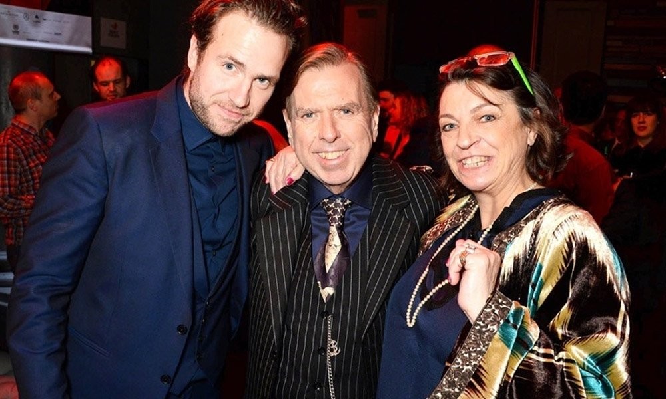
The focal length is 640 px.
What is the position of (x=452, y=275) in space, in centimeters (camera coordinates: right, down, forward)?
(31, 20, 165)

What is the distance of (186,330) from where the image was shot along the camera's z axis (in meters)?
1.91

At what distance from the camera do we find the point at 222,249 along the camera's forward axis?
6.93 feet

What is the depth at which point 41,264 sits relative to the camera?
1772 millimetres

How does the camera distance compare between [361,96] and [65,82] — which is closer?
[361,96]

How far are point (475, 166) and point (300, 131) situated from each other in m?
0.61

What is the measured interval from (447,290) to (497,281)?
19cm

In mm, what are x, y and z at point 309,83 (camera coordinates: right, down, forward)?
(-78, -384, 2117)

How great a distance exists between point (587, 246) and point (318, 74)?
3.34ft

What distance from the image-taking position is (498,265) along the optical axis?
164cm

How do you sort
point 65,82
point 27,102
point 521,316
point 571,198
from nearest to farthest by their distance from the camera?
point 521,316 → point 571,198 → point 27,102 → point 65,82

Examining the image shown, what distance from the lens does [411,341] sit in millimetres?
1862

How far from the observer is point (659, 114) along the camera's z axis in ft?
15.8

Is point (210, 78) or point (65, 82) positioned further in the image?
point (65, 82)

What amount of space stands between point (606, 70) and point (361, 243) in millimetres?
8157

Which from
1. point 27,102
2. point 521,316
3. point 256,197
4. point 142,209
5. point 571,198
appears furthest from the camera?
point 27,102

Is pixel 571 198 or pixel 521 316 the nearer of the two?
pixel 521 316

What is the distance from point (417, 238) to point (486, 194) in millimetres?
329

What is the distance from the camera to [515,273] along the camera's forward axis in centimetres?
165

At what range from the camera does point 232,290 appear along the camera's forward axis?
2.23 metres

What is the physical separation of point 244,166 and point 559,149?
1.04m

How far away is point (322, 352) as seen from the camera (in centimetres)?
201

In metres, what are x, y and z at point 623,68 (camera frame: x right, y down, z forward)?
(4.08, -1.84, 8.99)
